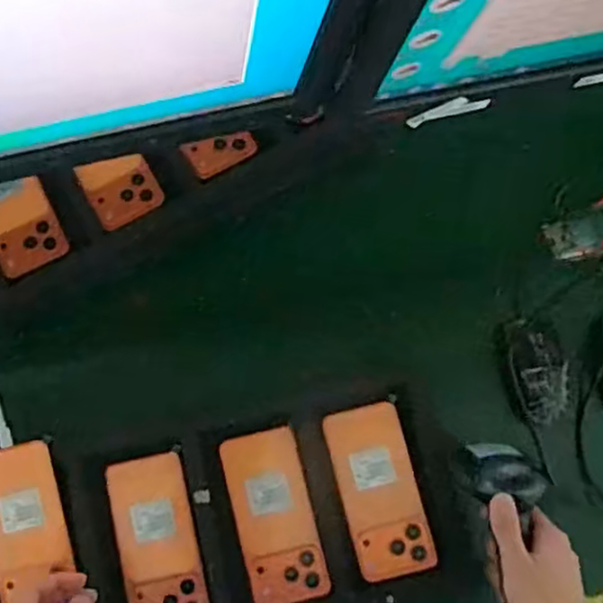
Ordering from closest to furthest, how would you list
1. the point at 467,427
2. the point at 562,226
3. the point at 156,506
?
the point at 156,506, the point at 467,427, the point at 562,226

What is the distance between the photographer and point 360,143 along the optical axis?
70.2 centimetres

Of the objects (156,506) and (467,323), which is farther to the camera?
(467,323)

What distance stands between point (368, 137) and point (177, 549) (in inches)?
17.90

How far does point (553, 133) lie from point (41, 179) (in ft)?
1.81

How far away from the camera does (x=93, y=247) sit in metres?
0.74

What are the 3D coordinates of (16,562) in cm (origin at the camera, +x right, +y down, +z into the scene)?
(-27.6, 25.3, 62.9)

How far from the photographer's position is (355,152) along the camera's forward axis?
0.70m

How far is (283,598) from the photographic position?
0.66 metres

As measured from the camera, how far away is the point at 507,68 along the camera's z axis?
33.4cm

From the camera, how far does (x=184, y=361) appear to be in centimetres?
72.0

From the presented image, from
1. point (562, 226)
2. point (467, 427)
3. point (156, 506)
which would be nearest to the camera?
point (156, 506)

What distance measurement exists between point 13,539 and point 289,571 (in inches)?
10.62

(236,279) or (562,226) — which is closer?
(236,279)

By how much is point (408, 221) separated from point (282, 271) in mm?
143

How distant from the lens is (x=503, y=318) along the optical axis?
0.77 metres

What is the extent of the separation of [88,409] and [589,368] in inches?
21.62

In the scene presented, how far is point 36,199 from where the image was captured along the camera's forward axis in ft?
2.34

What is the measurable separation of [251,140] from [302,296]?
0.19 metres

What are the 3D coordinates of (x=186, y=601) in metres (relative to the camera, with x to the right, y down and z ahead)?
(-0.113, 0.290, 0.649)

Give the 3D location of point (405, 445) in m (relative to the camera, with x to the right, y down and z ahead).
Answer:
(0.103, 0.147, 0.715)

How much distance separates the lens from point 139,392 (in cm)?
70.6
